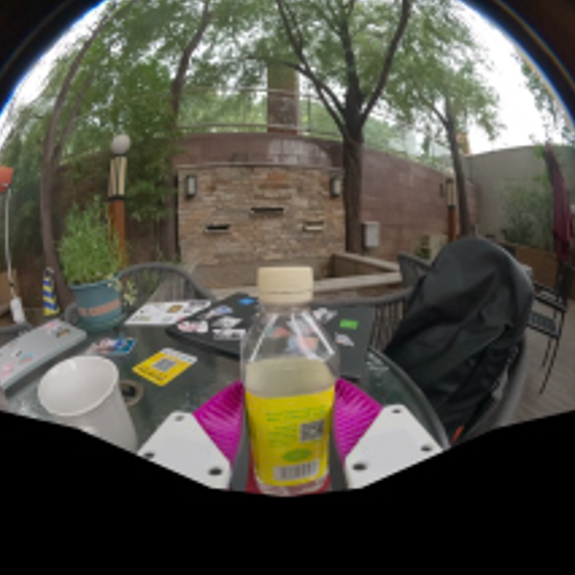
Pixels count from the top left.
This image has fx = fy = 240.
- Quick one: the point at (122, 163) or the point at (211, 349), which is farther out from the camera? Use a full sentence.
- Ranking the point at (211, 349) and the point at (122, 163) by depth, the farther comes out as the point at (122, 163).
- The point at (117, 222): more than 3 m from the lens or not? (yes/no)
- No.
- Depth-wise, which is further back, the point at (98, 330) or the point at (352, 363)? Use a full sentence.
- In this photo, of the point at (98, 330) and the point at (352, 363), the more distant one is the point at (98, 330).
